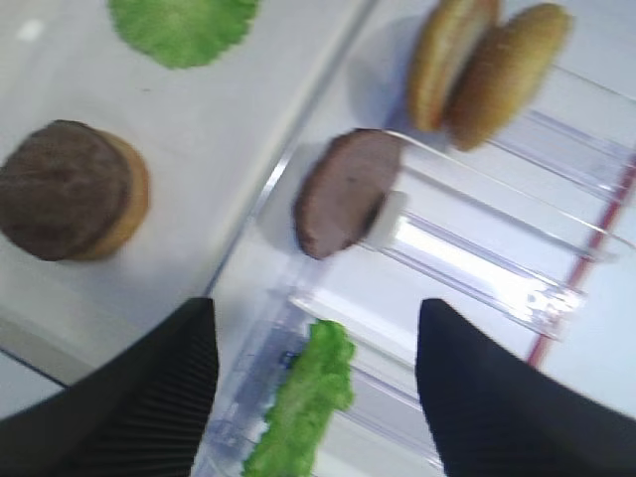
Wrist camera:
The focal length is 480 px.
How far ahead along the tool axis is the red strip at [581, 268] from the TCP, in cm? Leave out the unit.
20.2
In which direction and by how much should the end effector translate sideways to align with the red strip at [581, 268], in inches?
7.3 right
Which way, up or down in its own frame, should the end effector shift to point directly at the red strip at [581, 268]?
down
